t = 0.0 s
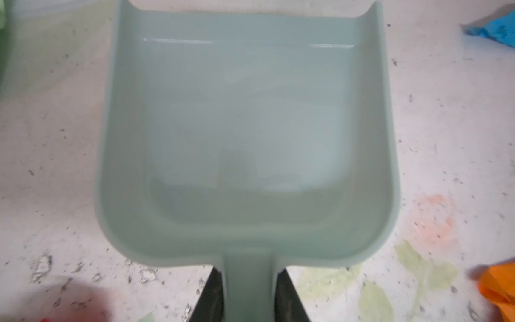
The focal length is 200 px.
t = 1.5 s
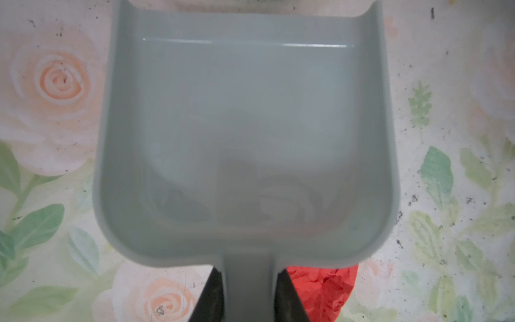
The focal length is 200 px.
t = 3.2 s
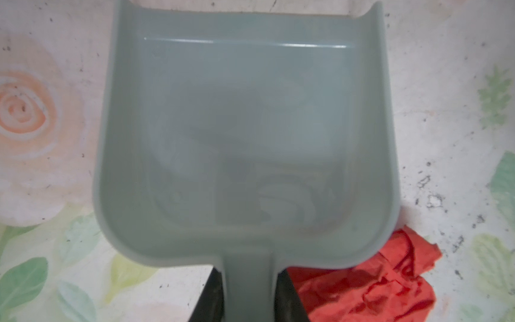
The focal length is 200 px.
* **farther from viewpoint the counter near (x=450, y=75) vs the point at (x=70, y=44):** counter near (x=450, y=75)
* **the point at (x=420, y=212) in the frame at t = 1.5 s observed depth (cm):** 19
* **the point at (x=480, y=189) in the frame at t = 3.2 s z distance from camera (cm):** 14
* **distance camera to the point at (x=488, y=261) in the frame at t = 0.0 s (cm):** 17
